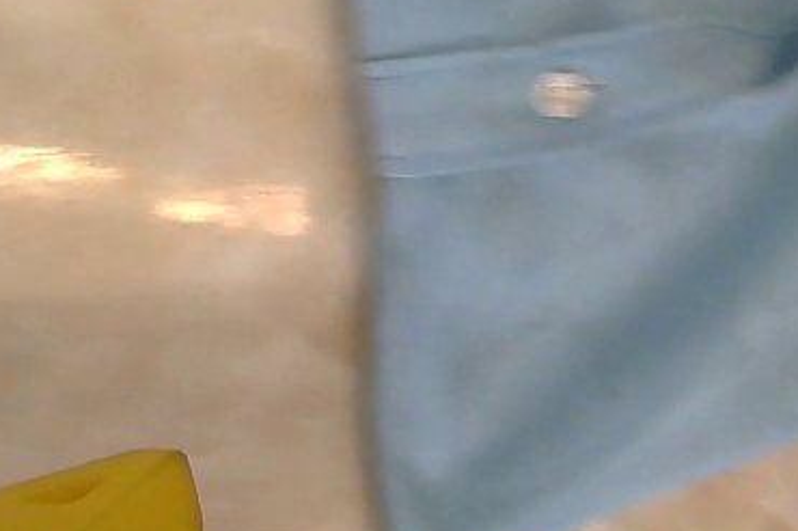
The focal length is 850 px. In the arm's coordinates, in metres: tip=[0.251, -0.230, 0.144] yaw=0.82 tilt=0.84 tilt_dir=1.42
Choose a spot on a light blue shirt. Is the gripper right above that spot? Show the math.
Light blue shirt: pixel (643, 158)
Where the gripper would land: (140, 331)
Error right in the picture: about 0.126 m
Error up in the picture: about 0.040 m
Picture right, in the arm's axes = (cos(yaw), sin(yaw)) = (cos(0.82), sin(0.82)) = (0.682, 0.731)
Picture up, in the arm's axes = (-sin(yaw), cos(yaw)) = (-0.731, 0.682)
Move = error right * picture right + error up * picture up = 0.126 * (0.682, 0.731) + 0.040 * (-0.731, 0.682) = (0.057, 0.119) m
New position = tip + move = (0.251, -0.230) + (0.057, 0.119) = (0.308, -0.111) m
Distance to move = sqrt(0.057^2 + 0.119^2) = 0.132 m
Lined up (within 0.02 m)? 0.132 >= 0.02, so no
